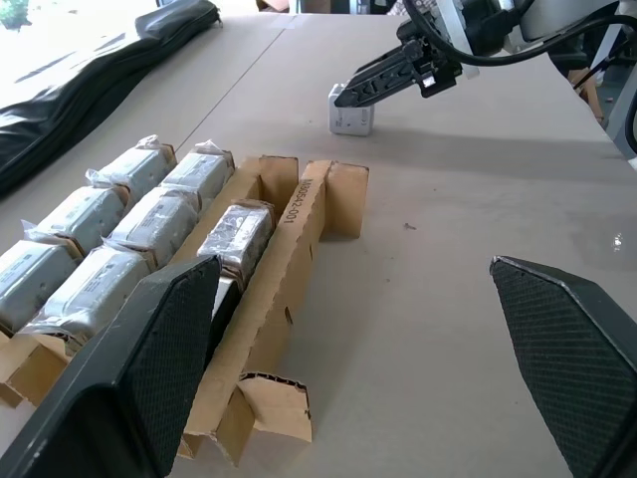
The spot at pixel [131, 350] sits 6 centimetres from the camera.
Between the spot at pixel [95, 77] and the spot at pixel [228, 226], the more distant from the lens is the spot at pixel [95, 77].
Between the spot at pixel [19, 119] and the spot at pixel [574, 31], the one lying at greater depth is the spot at pixel [19, 119].
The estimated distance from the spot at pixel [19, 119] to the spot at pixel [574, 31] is 43 centimetres.
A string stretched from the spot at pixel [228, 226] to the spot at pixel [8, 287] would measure 10 centimetres.
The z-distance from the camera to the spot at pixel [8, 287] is 17 centimetres.
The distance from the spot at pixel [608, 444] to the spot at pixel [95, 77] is 47 centimetres.
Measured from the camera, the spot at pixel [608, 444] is 6 centimetres away.
